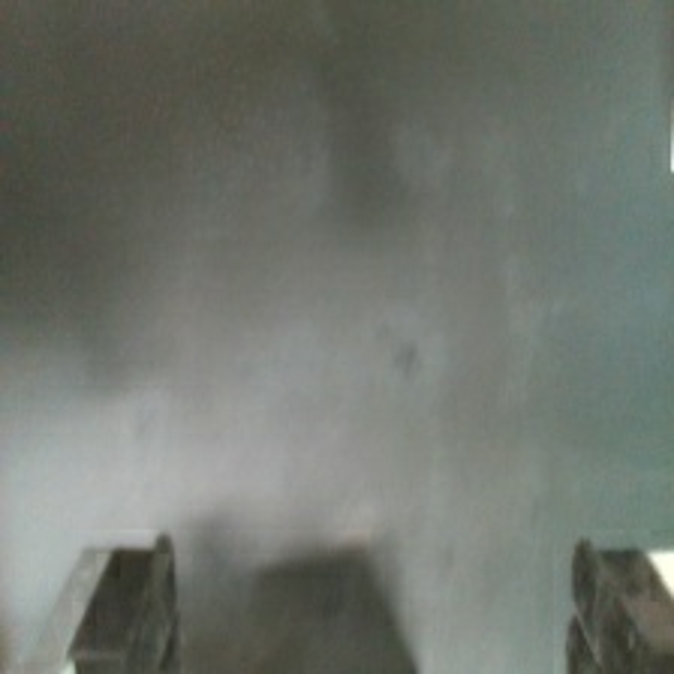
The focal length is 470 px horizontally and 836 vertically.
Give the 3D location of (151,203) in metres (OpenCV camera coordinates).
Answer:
(-0.041, -0.016, 0.103)

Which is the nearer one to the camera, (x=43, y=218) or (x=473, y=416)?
(x=43, y=218)

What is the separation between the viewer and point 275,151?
0.110 metres

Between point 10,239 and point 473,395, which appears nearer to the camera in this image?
point 10,239

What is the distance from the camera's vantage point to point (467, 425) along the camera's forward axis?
13.8 cm

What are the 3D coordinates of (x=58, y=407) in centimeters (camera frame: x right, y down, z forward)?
(-6.0, 0.9, 10.1)

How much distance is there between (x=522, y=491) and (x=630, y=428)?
0.144ft

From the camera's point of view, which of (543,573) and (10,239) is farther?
(543,573)

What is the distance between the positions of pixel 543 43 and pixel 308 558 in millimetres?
101

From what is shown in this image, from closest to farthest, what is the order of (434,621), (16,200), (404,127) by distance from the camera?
(16,200), (404,127), (434,621)

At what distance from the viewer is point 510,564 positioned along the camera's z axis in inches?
5.88

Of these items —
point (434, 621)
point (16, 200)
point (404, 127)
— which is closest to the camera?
point (16, 200)

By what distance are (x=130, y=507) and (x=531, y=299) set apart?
112 millimetres

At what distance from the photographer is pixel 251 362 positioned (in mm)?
114

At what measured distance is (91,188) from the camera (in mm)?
98

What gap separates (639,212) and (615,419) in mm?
38

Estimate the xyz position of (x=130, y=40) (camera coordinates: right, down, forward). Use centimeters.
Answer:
(-4.3, -3.4, 9.8)

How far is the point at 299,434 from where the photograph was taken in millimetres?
120

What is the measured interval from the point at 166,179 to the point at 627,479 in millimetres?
155

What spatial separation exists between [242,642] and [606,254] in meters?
0.125

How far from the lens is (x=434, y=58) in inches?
4.75

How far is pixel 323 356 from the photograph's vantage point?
120 millimetres

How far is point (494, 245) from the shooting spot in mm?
133
